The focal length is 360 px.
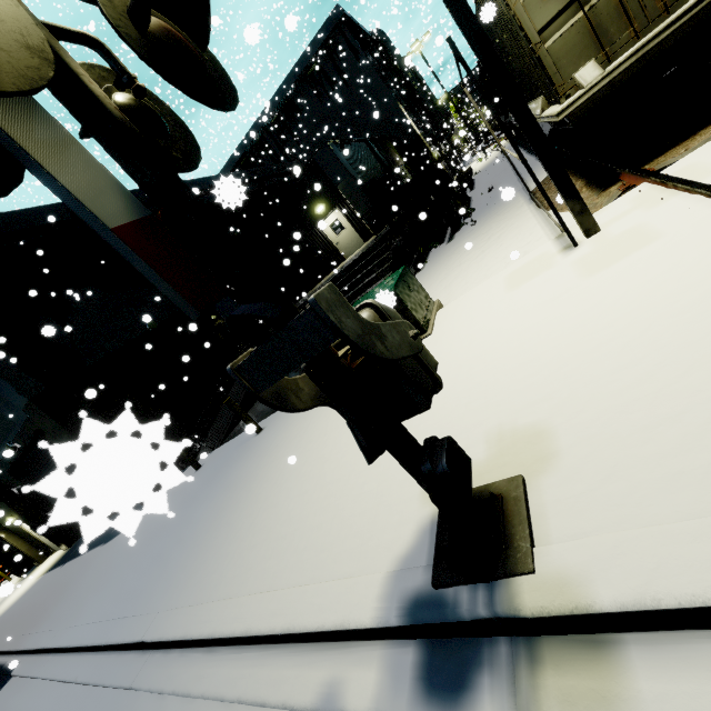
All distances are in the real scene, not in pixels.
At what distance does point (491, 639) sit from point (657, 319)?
266 centimetres

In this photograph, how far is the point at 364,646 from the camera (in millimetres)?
2604

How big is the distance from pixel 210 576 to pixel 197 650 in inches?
33.8

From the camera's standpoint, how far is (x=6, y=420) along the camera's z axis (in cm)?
1359

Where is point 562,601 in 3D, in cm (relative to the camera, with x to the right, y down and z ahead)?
(104, 124, 179)

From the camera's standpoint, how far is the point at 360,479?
13.2ft

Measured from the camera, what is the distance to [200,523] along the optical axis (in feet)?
22.0

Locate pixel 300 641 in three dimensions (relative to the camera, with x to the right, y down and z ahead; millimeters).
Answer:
(-467, 2428, 3018)

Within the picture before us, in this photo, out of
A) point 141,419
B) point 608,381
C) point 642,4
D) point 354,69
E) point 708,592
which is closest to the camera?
point 708,592

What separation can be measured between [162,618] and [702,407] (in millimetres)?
6150

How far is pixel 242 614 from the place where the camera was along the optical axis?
3488mm

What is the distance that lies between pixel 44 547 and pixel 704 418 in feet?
94.6

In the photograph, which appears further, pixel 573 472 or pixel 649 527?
pixel 573 472

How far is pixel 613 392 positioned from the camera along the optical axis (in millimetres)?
2580

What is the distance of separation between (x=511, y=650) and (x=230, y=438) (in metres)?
10.7

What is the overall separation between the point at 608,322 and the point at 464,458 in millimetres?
2094

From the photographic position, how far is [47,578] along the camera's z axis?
14844mm

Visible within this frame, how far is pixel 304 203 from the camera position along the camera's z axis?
19.8m

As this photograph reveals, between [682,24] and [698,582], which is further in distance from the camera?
[682,24]

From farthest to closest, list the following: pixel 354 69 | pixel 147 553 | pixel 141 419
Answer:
pixel 354 69, pixel 141 419, pixel 147 553

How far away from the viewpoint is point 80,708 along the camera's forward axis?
16.3ft

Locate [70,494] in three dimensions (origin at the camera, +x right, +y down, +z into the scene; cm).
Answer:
(-1278, 625, 1595)

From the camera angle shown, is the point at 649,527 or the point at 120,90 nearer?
the point at 649,527
